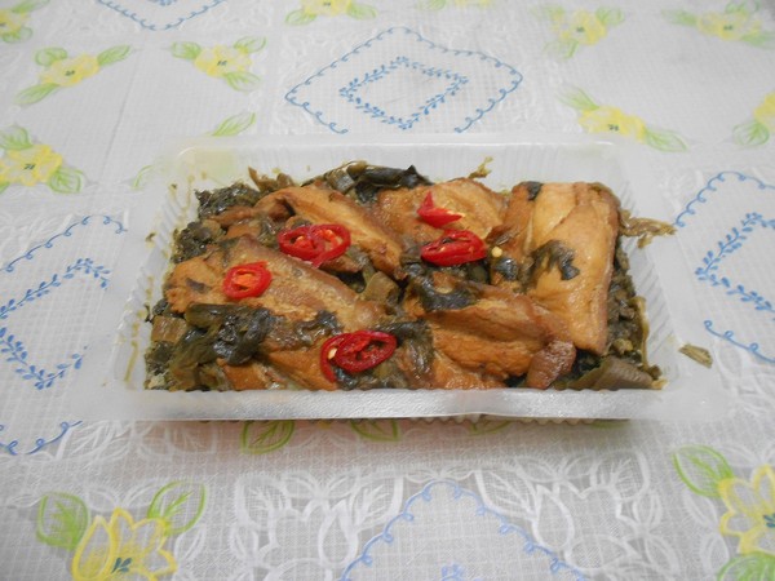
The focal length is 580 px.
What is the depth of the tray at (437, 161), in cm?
24.0
